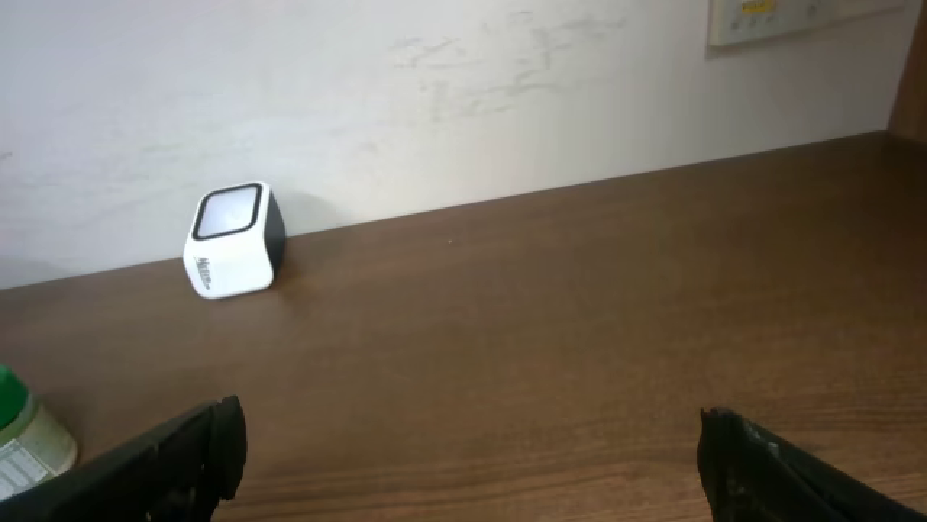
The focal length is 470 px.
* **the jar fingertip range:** 0.365 metres
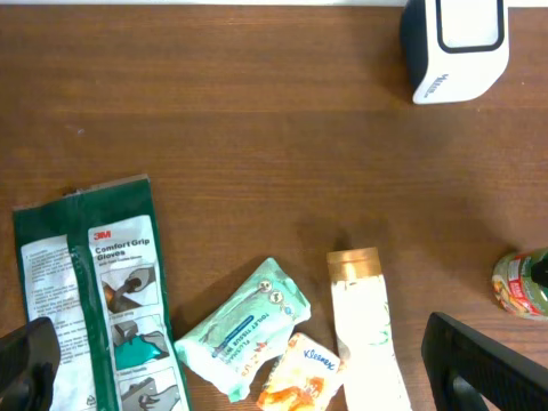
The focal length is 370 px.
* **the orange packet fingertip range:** 0.264 metres
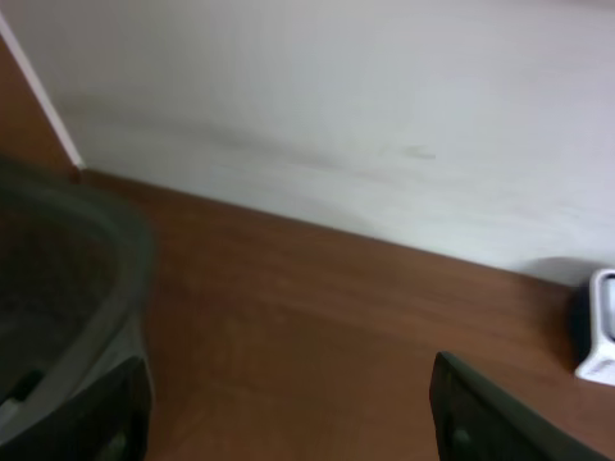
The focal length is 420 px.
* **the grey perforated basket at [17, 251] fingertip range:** 0.386 metres
